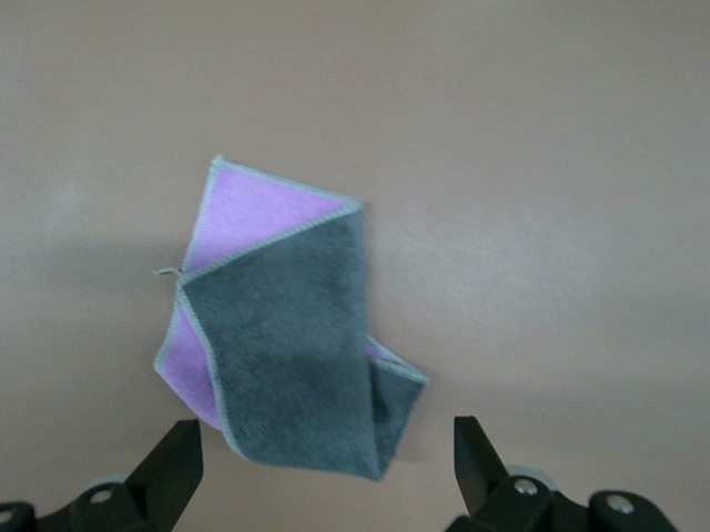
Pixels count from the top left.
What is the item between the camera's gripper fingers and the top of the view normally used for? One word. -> Cleaning
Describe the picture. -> A crumpled, partly folded grey-blue and purple cloth lies on a plain beige surface, with two black gripper fingers at the bottom edge.
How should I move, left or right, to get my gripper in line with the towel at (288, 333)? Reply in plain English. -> Left, judging by the image.
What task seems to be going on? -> The robot seems to be handling or folding a cloth.
